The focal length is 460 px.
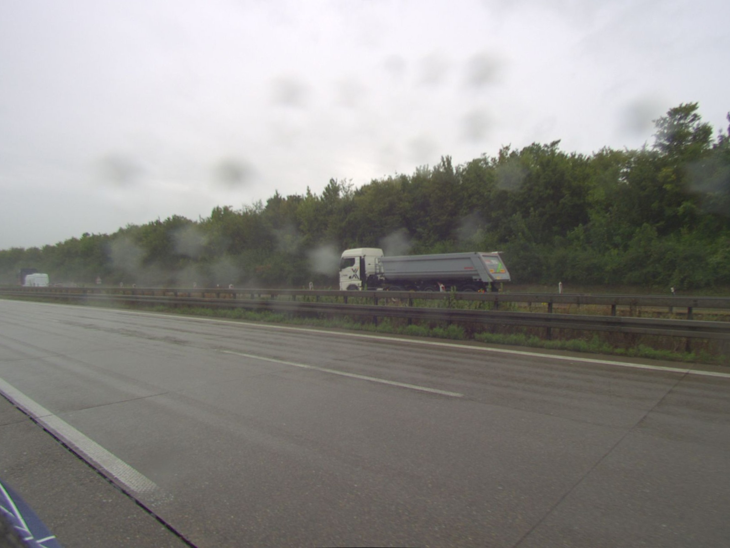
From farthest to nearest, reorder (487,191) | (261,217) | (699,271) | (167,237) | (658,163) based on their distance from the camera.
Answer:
1. (167,237)
2. (261,217)
3. (487,191)
4. (658,163)
5. (699,271)

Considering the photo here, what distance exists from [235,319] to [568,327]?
1096 centimetres

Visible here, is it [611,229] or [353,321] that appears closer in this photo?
[353,321]

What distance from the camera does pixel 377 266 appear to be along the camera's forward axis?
29.2m

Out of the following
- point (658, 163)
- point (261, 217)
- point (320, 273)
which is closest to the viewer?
point (658, 163)

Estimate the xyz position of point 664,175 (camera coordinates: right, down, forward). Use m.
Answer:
(20.75, -6.62, 31.30)

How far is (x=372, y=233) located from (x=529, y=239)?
62.0 feet

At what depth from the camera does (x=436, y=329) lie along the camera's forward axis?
38.1 ft

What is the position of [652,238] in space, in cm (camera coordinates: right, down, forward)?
(1938, -231, 3056)

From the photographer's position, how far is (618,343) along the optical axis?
28.8ft

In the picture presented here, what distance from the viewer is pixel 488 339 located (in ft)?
34.2

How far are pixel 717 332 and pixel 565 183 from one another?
3172 cm

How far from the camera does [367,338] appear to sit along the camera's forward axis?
10.5 m

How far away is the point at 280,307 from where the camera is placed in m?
16.8

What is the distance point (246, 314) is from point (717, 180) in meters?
33.6

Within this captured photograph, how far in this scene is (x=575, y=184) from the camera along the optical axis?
119 ft

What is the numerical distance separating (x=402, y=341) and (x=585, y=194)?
2958cm

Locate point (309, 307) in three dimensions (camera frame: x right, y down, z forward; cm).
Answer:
(-190, 111, 1548)

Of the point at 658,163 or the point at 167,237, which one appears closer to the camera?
the point at 658,163

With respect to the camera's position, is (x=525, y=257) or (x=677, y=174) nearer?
(x=525, y=257)

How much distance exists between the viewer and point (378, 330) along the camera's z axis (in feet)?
41.5

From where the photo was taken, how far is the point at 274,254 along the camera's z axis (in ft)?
200

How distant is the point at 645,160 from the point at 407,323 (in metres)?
29.6
